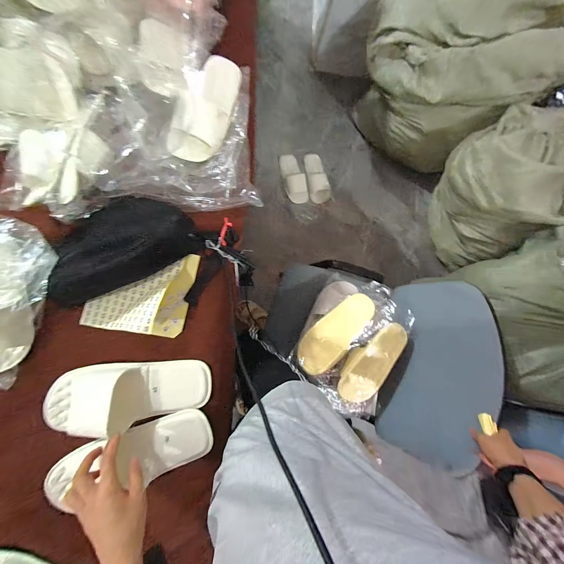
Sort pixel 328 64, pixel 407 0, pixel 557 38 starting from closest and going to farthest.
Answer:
pixel 557 38 → pixel 407 0 → pixel 328 64

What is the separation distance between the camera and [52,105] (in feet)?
1.418

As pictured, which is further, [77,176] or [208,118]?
[208,118]

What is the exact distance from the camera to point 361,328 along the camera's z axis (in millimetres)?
716

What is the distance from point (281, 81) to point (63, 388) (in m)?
1.716

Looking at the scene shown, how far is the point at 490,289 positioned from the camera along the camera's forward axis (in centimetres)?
73.1

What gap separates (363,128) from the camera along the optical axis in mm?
1460

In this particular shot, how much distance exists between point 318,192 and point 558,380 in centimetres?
112.0

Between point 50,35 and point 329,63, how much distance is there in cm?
137.6

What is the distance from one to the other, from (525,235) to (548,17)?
71.9 centimetres

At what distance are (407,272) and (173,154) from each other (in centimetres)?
126.8

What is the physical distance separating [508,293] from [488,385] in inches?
10.22

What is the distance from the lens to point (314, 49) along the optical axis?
1395mm

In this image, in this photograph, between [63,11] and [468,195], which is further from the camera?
[468,195]

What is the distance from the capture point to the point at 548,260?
24.67 inches

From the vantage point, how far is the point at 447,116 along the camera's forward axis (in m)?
1.123

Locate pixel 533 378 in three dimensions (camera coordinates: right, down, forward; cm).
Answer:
(67.9, 26.2, 69.1)

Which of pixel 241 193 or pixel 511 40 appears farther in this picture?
pixel 511 40

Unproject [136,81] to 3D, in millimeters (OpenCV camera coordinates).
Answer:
(-263, -362, 462)

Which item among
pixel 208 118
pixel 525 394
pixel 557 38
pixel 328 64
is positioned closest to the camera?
pixel 208 118

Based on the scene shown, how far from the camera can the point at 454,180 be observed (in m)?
1.092

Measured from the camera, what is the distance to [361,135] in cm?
147.4

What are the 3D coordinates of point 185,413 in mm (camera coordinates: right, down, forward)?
(-177, 242, 472)
